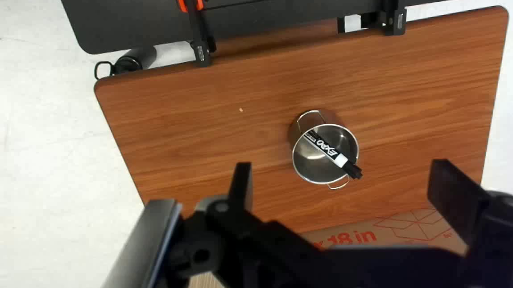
### What would the table measure tip to tip? I need it in mm. A rough figure will do. Don't use digits.
five hundred ninety-eight millimetres

### I want to know how far the black marker at pixel (328, 149) is from the table at pixel (187, 121). I need it in mm. A rough figure will do. Don't use digits.
two hundred twelve millimetres

